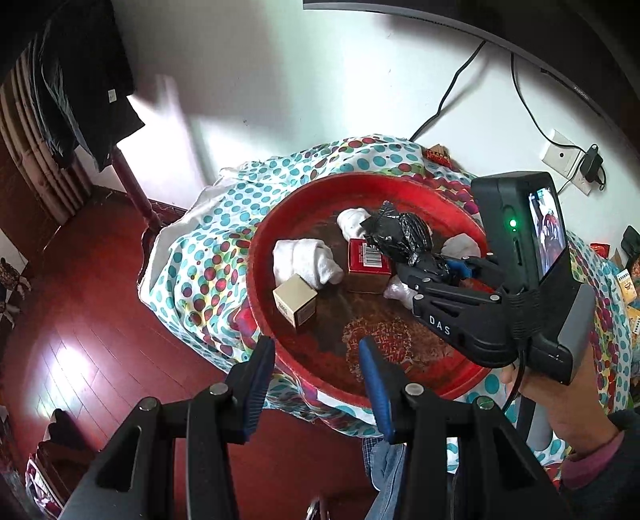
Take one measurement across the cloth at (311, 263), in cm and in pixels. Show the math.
True span ≈ 6.5 cm
Edge pixels: (273, 265), (336, 263)
Apparent span = sqrt((336 - 273)^2 + (265 - 263)^2) = 63 px
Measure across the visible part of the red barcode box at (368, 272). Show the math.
True span ≈ 5.2 cm
Edge pixels: (366, 292), (371, 246)
Apparent span = sqrt((371 - 366)^2 + (292 - 246)^2) = 46 px
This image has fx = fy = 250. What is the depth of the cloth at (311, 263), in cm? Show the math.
Depth = focal length * true span / apparent span = 250 * 6.5 / 63 = 25.8 cm
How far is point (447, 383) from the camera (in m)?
0.214
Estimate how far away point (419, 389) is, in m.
0.073
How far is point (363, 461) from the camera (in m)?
0.622
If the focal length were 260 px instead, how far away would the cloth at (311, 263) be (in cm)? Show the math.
Depth = focal length * true span / apparent span = 260 * 6.5 / 63 = 26.8 cm
